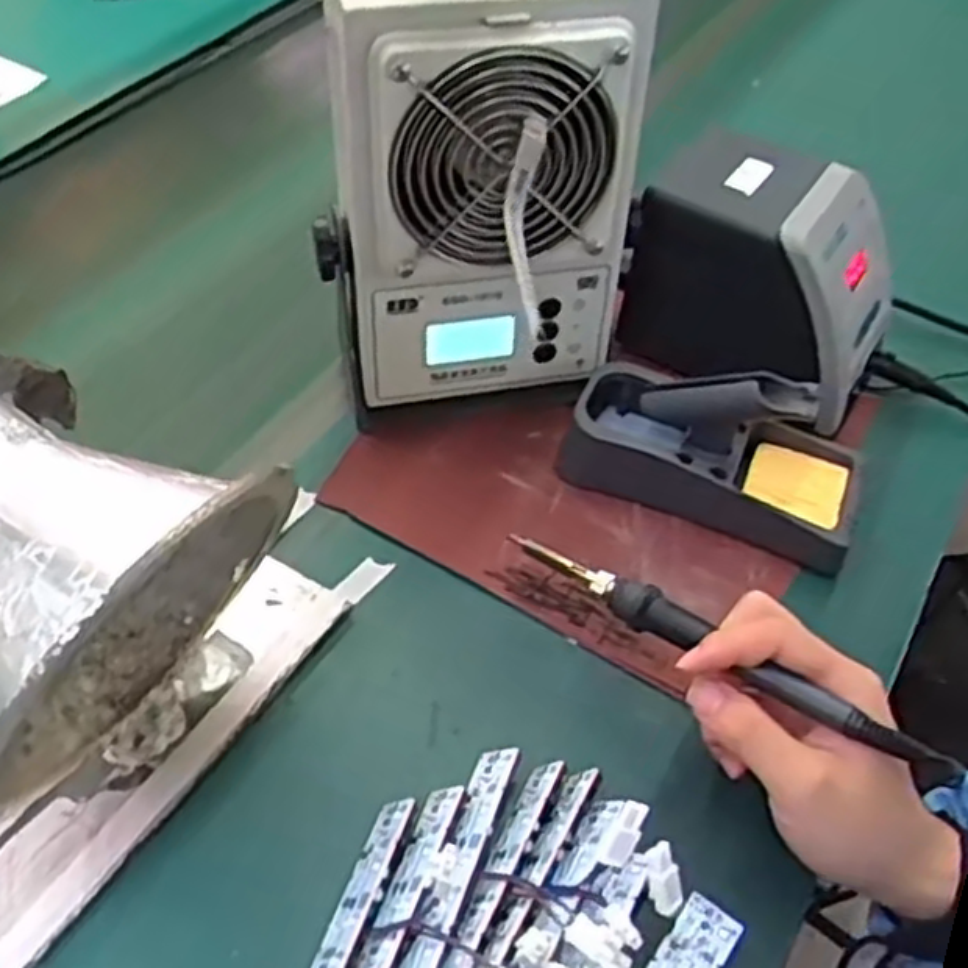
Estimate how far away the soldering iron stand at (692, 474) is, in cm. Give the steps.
Opposite edges: (578, 397), (859, 497)
Real size ≈ 16.9 cm
Apparent size = √((859 - 578)² + (497 - 397)²) = 298 px
Focal length ≈ 1020 px
Distance from the camera = focal length · real size / apparent size = 1020 · 16.9 / 298 = 57.8 cm
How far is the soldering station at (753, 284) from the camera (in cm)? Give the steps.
Opposite edges: (637, 218), (886, 323)
Real size ≈ 16.7 cm
Apparent size = √((886 - 637)² + (323 - 218)²) = 270 px
Distance from the camera = focal length · real size / apparent size = 1020 · 16.7 / 270 = 63.1 cm
